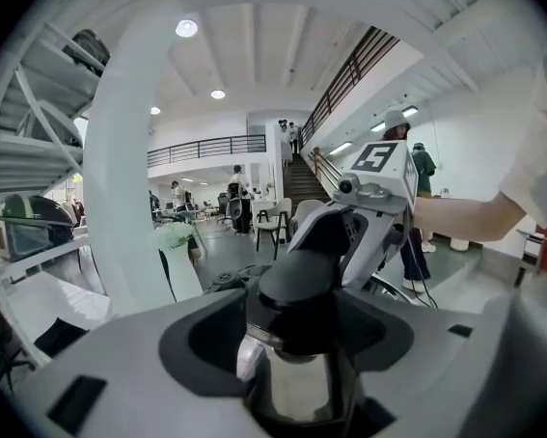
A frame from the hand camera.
far object the spot at pixel x=411, y=171 vs the spot at pixel x=268, y=257:
spot at pixel x=268, y=257
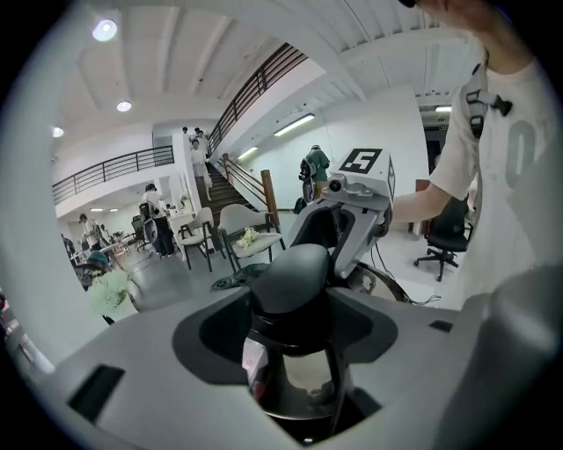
far object the spot at pixel x=389, y=157 vs the spot at pixel x=278, y=119:
spot at pixel x=278, y=119
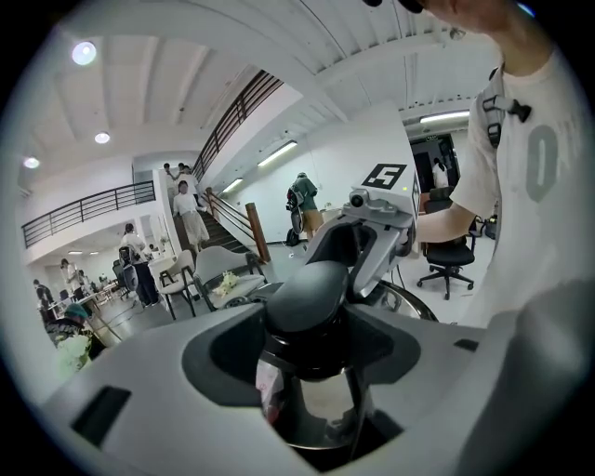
far object the spot at pixel x=323, y=193 vs the spot at pixel x=180, y=258:
spot at pixel x=323, y=193
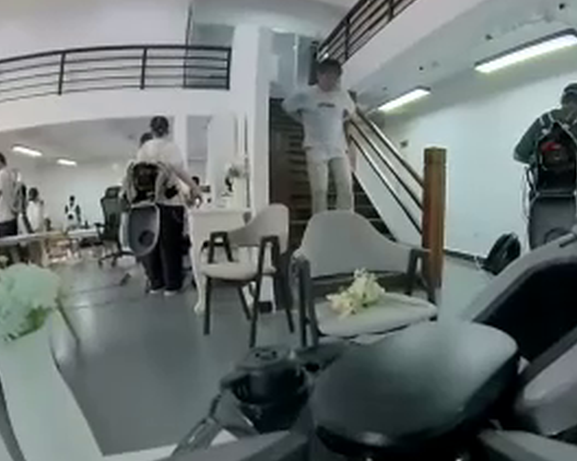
far object the spot at pixel x=228, y=278 vs the spot at pixel x=499, y=376:
spot at pixel x=228, y=278
